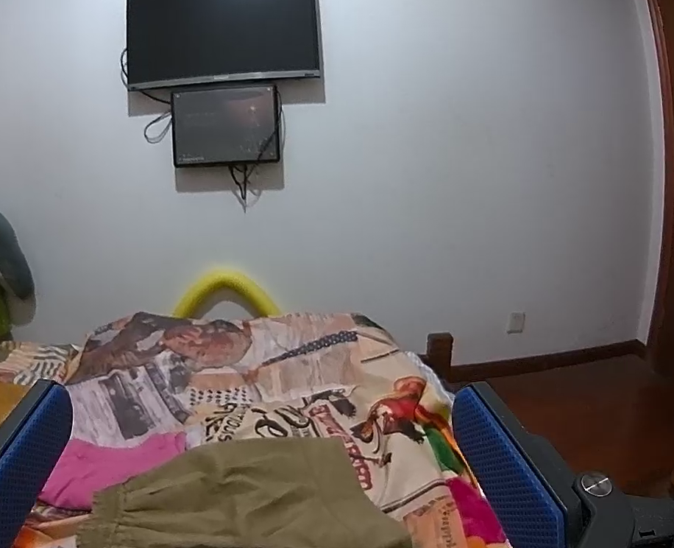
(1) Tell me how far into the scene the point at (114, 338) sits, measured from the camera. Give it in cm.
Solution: 97.2
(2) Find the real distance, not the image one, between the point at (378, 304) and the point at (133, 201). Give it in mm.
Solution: 1084
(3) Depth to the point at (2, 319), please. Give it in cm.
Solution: 156.9
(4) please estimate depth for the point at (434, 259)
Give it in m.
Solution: 1.874
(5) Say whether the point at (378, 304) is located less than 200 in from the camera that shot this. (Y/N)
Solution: Y.
